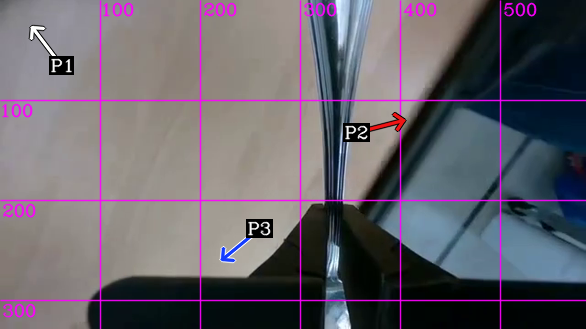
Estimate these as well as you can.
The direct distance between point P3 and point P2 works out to 5.5 in.
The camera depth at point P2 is 7.3 in.
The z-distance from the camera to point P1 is 4.1 in.
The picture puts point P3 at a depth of 7.0 in.
